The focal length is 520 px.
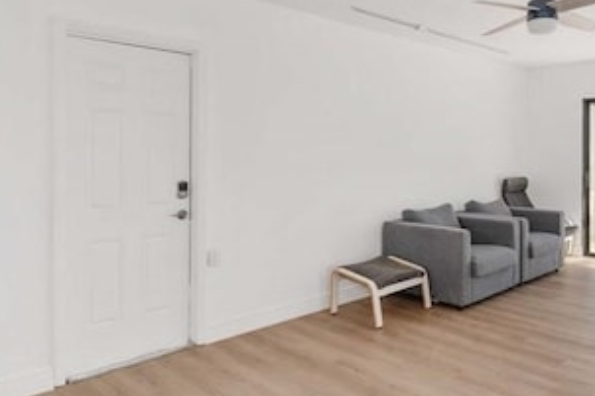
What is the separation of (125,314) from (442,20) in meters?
3.26

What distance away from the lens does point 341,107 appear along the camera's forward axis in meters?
4.57

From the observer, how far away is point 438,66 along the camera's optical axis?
5359 mm

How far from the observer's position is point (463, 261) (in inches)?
166

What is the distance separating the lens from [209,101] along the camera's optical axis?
3.84 m

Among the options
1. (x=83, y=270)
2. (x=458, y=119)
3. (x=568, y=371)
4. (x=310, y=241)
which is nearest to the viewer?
(x=568, y=371)

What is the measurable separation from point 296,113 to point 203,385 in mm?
2068

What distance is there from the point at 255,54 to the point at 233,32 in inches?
8.9

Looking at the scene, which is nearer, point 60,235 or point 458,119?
point 60,235

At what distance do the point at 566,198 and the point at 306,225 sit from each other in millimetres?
3763

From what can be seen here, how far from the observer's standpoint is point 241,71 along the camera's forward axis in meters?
3.98

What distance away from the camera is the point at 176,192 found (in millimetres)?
3856

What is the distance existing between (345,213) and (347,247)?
298 millimetres

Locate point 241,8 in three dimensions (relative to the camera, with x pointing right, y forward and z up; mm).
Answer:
(-385, 3924, 1412)

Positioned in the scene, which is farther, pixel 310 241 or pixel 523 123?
pixel 523 123

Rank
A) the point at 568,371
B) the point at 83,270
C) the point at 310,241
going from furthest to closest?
the point at 310,241, the point at 83,270, the point at 568,371

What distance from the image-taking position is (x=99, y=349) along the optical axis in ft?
12.0

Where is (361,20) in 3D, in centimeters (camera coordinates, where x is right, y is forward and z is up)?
(57, 438, 154)

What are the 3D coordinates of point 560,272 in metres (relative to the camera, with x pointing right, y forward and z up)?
(2.87, 5.32, -0.83)

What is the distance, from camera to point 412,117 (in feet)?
16.9

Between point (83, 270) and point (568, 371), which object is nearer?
point (568, 371)

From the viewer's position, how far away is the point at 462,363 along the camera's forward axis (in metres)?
3.24

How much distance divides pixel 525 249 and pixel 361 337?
2.07 m
